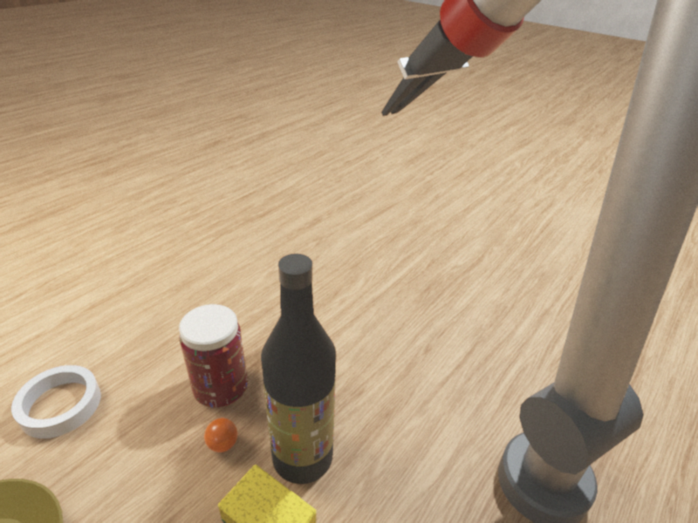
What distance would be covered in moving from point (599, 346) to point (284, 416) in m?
0.30

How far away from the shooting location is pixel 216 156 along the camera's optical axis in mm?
1254

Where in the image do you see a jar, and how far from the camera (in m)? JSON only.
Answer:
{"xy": [214, 355], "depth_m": 0.580}

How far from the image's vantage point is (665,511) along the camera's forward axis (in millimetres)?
558

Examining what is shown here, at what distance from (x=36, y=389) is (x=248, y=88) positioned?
4.314 ft

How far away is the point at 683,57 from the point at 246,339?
2.072 feet

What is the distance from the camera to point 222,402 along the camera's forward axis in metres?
0.64

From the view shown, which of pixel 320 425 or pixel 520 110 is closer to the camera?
pixel 320 425

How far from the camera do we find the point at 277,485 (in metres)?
0.53

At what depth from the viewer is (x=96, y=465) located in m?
0.57

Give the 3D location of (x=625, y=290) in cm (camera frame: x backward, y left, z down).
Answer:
(-38.0, -21.9, 2.3)

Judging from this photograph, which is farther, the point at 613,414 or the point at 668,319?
the point at 668,319

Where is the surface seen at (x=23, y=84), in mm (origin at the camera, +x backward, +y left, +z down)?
(-1643, 1115, -609)

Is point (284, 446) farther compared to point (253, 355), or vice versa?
point (253, 355)

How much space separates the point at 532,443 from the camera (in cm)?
50.4

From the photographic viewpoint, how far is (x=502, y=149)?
1.36 m

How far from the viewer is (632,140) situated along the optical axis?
13.31 inches

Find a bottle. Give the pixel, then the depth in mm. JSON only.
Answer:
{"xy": [299, 379], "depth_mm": 453}

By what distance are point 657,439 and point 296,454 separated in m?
0.48

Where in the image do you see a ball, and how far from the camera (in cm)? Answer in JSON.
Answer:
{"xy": [221, 435], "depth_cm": 57.4}
